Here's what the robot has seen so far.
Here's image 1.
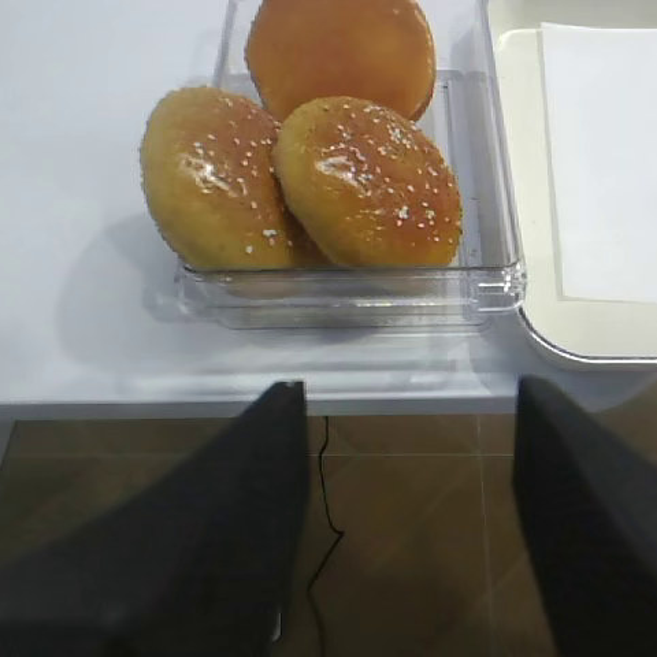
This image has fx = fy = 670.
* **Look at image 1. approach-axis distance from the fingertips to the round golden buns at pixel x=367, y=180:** 16.0 cm
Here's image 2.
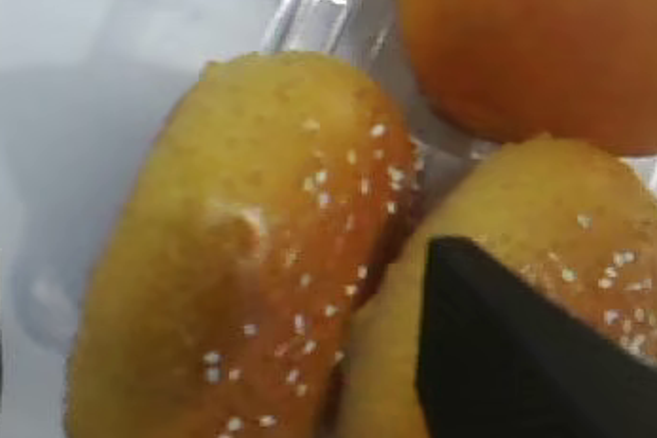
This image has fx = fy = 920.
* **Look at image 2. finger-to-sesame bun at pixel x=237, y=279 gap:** 3.1 cm
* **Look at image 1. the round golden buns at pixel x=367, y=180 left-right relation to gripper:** left
